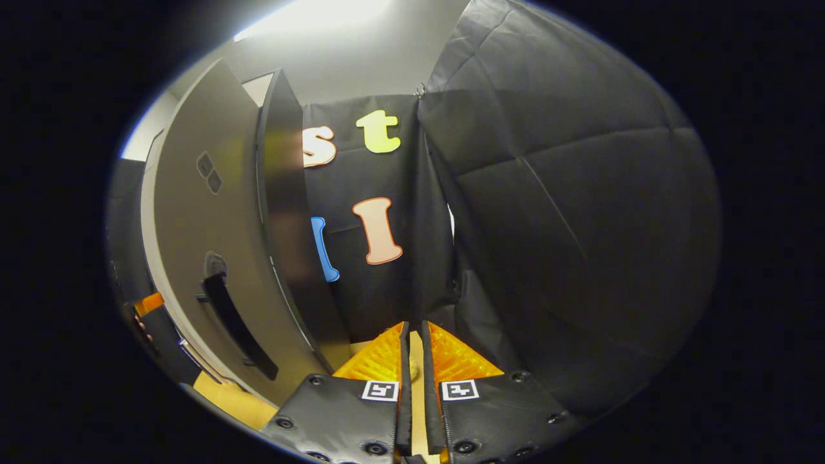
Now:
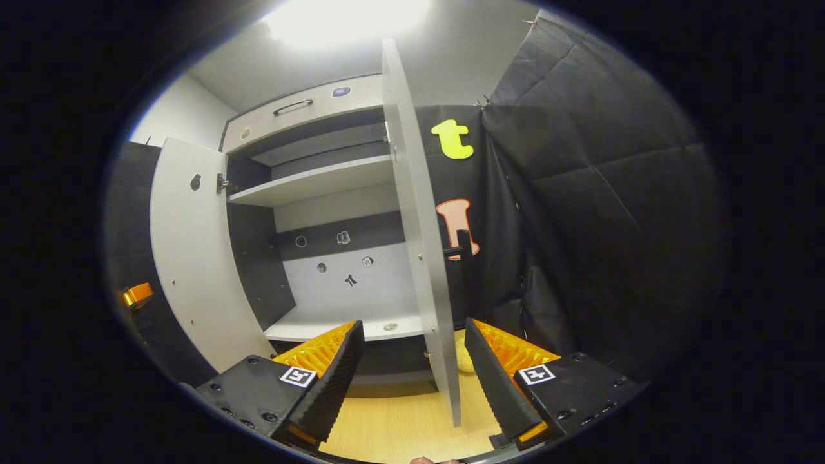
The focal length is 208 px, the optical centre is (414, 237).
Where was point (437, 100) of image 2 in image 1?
[371, 91]
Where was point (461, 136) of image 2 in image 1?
[389, 128]
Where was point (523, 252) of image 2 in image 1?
[455, 254]
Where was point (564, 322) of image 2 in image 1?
[503, 333]
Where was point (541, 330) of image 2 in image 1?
[479, 340]
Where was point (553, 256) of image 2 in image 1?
[483, 262]
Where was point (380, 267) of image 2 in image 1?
hidden
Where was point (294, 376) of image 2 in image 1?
on the gripper
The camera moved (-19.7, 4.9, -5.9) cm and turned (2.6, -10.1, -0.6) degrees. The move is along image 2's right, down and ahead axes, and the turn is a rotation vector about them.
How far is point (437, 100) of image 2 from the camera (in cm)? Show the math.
Match in image 1: (371, 91)
Lens distortion: too large to triangulate
Estimated depth ≈ 93.2 cm
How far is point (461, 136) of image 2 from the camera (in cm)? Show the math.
Match in image 1: (389, 128)
Lens distortion: too large to triangulate
Estimated depth ≈ 92.7 cm
